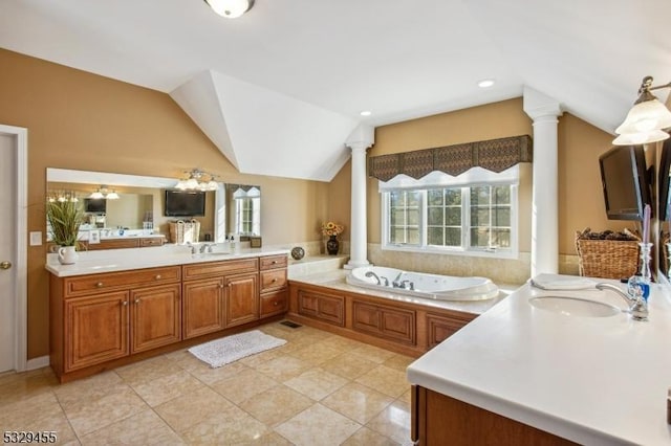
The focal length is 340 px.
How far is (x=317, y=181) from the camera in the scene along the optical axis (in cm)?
545

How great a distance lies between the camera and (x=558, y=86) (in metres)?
2.79

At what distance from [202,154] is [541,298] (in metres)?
3.65

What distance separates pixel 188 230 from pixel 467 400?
3675 millimetres

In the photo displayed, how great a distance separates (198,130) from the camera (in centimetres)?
394

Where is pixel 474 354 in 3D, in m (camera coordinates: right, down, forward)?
(0.46, 0.44, 1.13)

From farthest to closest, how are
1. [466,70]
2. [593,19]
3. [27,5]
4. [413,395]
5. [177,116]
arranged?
[177,116] → [466,70] → [27,5] → [593,19] → [413,395]

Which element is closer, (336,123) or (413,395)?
(413,395)

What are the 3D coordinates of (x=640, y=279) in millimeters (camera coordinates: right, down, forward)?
(1492, 275, 1666)

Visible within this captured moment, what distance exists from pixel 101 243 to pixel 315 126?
2.70 meters

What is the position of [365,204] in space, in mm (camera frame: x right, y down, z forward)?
(435, -267, 4949)

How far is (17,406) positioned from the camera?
233 centimetres

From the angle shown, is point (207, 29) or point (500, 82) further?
point (500, 82)

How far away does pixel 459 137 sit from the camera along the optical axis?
165 inches

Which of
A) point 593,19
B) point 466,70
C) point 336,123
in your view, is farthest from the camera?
point 336,123

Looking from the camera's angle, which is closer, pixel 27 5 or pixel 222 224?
pixel 27 5

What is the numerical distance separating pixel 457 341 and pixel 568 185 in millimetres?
3106

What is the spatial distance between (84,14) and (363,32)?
6.32 ft

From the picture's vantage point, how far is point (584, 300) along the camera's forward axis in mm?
1892

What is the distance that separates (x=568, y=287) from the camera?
6.94 feet

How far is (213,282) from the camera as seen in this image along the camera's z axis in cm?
354

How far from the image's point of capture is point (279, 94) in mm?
3678

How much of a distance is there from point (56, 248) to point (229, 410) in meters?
2.16
